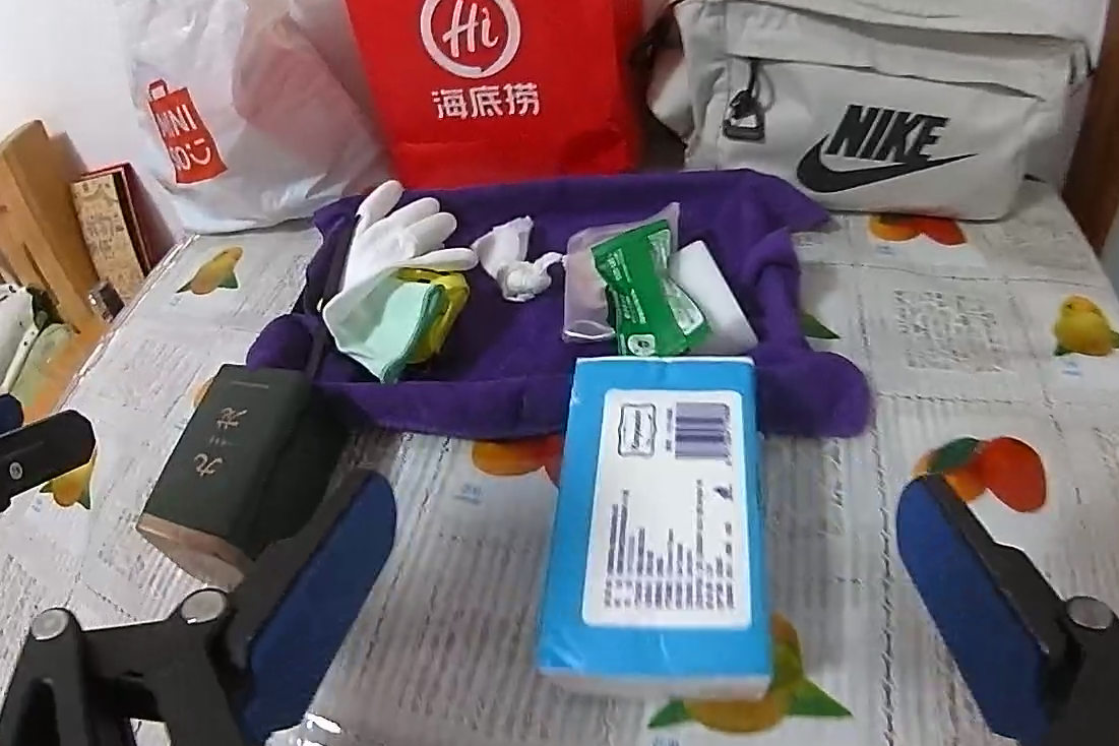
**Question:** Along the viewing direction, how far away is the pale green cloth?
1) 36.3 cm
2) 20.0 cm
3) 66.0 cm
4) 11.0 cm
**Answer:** 1) 36.3 cm

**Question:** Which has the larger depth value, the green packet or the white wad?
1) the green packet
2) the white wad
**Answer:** 2) the white wad

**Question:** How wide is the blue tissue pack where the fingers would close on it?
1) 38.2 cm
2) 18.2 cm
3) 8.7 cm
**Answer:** 3) 8.7 cm

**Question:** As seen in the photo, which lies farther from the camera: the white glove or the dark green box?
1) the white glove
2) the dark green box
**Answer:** 1) the white glove

